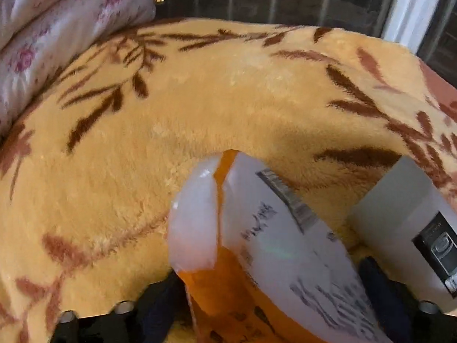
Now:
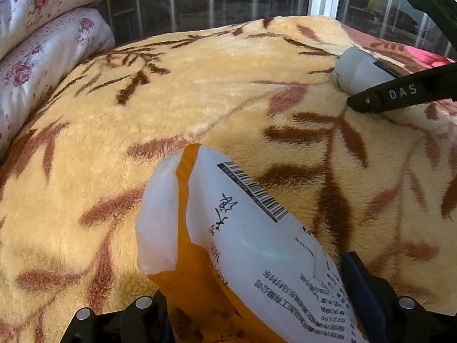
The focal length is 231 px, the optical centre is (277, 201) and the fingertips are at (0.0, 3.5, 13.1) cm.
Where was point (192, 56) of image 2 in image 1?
[187, 72]
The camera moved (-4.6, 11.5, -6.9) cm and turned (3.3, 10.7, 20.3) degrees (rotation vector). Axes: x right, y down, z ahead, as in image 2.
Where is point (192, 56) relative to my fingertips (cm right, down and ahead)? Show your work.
Match in image 1: (187, 72)
Lens distortion: significant, but it mostly cancels in the depth
With the camera's turn undone = (187, 72) rotated by (-3.3, -10.7, -20.3) degrees = (95, 125)
Parallax in x = 95 - 192 = -97 px
Pixels from centre = 95 - 277 = -182 px
Depth = (focal length * move right - pixels from centre * move ahead) / parallax = (231 * (-4.6) - (-182) * (-6.9)) / (-97) = (-1062.6 - 1255.8) / (-97) = -2318.4 / (-97) = 23.9 cm
Right of the camera ≈ -10.9 cm
Down from the camera ≈ -18.7 cm
From the fingertips = (right, down, depth) - fingertips = (-10.9, -18.7, 23.9) - (0.0, 3.5, 13.1) = (-10.9, -22.2, 10.8) cm
Between the fingers? no
